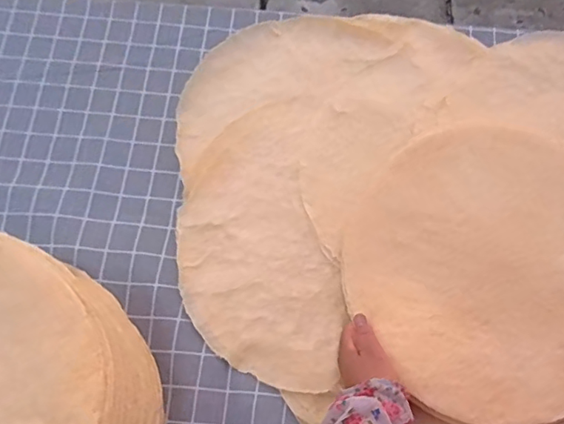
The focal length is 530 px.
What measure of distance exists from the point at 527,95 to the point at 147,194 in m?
0.52

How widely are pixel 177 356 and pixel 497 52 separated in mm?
588

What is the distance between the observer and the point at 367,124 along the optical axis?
705 mm

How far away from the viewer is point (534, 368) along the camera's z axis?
529 millimetres

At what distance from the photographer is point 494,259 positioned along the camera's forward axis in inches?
22.98

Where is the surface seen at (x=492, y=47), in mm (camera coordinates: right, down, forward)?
(299, -230, 749)

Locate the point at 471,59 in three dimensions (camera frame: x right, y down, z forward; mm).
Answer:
(266, -209, 743)

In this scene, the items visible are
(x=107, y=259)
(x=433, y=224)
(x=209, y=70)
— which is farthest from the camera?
(x=209, y=70)

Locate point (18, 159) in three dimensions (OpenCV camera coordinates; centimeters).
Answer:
(-33.2, -5.9, 79.2)

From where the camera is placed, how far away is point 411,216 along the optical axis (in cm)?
61.6

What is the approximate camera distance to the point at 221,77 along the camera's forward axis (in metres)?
0.78

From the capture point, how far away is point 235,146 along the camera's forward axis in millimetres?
733

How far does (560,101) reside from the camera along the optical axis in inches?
26.79

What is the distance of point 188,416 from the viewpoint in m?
0.60

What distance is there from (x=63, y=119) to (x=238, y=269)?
0.33m

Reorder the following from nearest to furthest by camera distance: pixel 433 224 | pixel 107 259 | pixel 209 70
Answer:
pixel 433 224 → pixel 107 259 → pixel 209 70

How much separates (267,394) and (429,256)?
0.810 ft

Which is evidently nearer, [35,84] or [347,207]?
[347,207]

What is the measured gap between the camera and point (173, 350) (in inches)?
25.08

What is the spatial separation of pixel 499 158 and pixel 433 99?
12.7cm

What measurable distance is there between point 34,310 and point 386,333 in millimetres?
352

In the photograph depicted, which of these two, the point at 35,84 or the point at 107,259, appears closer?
the point at 107,259

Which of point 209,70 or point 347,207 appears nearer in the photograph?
point 347,207
